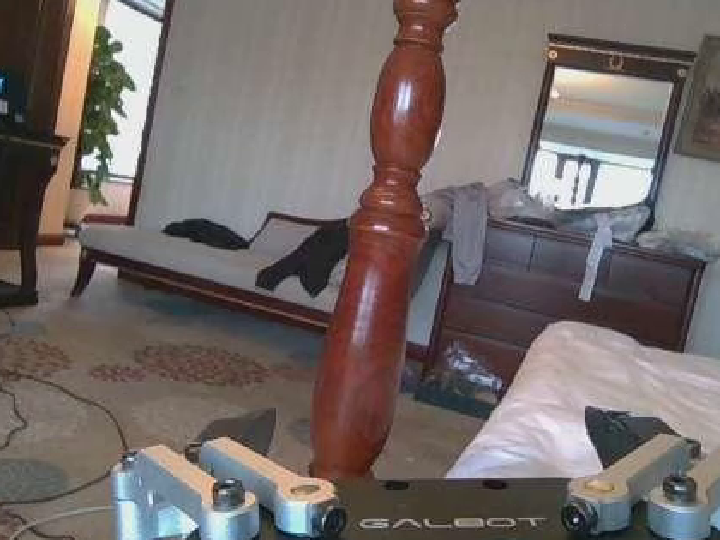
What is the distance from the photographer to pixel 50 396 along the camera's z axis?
2.239 metres

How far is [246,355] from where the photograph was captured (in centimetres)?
319.0

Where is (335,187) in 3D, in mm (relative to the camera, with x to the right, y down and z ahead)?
(-142, -484, 3987)

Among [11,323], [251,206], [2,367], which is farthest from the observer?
[251,206]

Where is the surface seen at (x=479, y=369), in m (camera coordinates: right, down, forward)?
(0.581, 0.483, 3.261)

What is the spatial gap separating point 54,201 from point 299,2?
233.6 cm

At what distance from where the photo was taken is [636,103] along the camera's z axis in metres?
3.407

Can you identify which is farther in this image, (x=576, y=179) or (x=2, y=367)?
(x=576, y=179)

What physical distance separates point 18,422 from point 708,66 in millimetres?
3396

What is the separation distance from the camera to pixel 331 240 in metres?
3.447

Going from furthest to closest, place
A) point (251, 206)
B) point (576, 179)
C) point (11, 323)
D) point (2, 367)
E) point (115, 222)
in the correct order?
point (115, 222)
point (251, 206)
point (576, 179)
point (11, 323)
point (2, 367)

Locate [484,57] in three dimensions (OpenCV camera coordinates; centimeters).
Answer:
(68.6, -117.2, 368.1)

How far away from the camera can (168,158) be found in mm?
4330

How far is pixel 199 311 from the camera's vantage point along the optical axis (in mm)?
3925

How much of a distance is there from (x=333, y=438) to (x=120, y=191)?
5351 mm

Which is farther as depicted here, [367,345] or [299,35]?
[299,35]

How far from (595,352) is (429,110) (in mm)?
858

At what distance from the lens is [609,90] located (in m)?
3.445

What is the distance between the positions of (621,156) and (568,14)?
818 mm

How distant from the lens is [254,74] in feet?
13.544

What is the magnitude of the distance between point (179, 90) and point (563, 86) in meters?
2.347

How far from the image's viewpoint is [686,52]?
331.9 centimetres

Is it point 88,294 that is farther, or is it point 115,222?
point 115,222
